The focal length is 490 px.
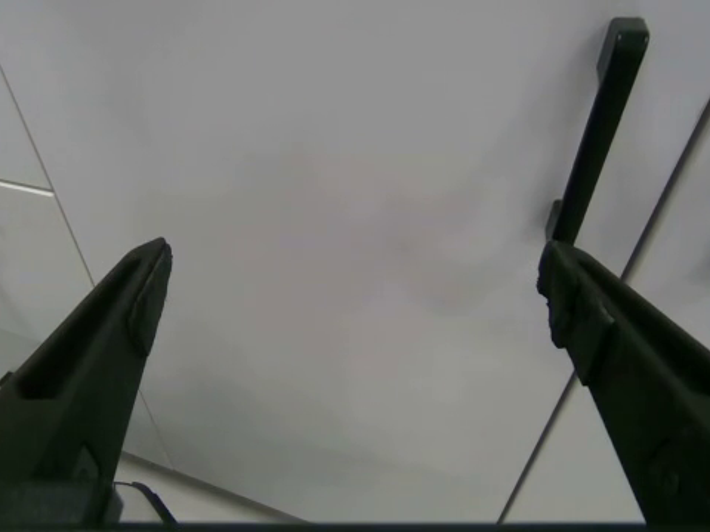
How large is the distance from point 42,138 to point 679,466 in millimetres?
375

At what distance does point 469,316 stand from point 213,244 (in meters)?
0.175

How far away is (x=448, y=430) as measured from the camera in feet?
1.240

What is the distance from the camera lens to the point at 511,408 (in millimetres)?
341

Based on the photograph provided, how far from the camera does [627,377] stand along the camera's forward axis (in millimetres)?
92

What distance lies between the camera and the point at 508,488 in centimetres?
40.1

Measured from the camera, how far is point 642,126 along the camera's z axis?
0.208m

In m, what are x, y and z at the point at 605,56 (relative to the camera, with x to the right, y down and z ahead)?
(0.095, -0.079, 0.189)

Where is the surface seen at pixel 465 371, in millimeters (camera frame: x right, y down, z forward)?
(74, 71, 332)

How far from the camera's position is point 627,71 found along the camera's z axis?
18.3 centimetres

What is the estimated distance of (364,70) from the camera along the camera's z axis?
0.743ft

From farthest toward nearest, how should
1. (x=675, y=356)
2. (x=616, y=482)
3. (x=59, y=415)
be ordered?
(x=616, y=482) > (x=675, y=356) > (x=59, y=415)

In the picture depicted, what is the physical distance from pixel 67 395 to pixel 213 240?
0.262 meters

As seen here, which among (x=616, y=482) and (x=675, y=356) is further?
(x=616, y=482)

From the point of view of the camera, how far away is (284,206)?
0.954 ft

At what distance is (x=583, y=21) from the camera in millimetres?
191

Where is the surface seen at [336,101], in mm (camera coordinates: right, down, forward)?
(-9, -82, 240)

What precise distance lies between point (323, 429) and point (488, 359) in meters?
0.184

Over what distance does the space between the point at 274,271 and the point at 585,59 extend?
0.213m

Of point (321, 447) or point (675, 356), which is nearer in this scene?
point (675, 356)

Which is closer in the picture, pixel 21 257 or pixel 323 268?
pixel 323 268

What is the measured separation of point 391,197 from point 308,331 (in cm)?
13.7

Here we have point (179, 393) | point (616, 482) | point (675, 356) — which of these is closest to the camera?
point (675, 356)
